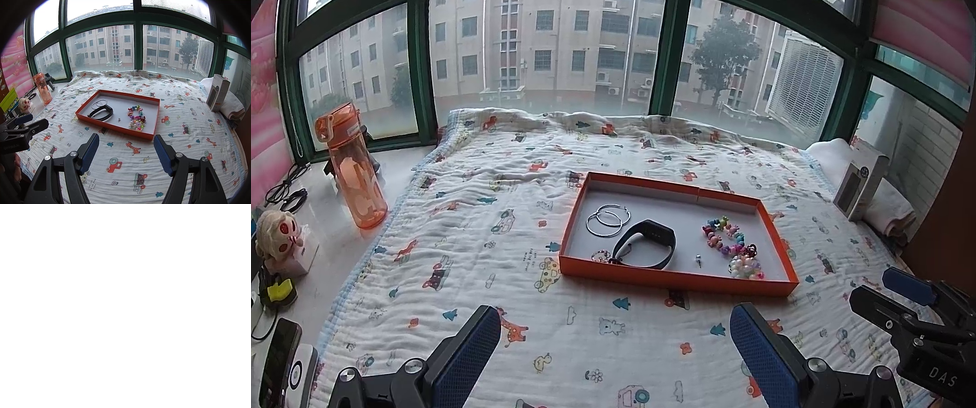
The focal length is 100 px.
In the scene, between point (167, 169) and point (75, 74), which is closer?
point (167, 169)

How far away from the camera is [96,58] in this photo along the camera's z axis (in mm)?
640

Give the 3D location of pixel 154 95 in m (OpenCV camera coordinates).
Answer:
(0.145, -0.064, 0.467)

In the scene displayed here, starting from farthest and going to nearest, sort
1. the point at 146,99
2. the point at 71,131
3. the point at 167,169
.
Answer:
the point at 146,99 > the point at 71,131 > the point at 167,169

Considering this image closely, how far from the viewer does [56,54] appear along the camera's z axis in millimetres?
621

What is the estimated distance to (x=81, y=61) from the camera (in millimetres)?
666

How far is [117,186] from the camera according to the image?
0.174 m

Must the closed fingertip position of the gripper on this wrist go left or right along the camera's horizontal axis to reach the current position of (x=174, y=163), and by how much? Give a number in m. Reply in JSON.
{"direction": "right", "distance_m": 0.040}

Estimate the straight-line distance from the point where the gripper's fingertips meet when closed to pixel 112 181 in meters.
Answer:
0.154

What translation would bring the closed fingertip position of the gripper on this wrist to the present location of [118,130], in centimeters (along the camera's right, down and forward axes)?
(-2.4, 3.3, 17.2)

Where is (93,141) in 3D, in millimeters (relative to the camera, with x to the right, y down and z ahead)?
(-35, 35, 97)

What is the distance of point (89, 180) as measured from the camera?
181 mm

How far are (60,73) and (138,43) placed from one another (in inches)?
30.86

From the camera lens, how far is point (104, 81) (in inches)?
23.96

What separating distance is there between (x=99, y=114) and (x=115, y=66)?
44.3 centimetres

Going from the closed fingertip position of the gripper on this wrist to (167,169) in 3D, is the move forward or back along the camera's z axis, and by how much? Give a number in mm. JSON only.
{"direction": "back", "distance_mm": 64}

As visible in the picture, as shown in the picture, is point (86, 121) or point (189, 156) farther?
point (86, 121)

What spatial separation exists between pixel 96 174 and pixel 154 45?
720mm

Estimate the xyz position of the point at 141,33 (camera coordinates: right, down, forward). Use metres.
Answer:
(0.097, -0.473, 0.467)

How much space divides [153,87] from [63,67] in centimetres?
81.1

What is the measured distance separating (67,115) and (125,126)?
10.78 inches

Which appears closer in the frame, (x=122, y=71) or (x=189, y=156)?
(x=189, y=156)

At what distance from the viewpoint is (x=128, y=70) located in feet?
2.098

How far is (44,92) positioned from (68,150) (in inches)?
18.40

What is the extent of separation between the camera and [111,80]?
0.622m

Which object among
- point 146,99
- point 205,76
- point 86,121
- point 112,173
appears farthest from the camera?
point 205,76

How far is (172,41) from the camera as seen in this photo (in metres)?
0.475
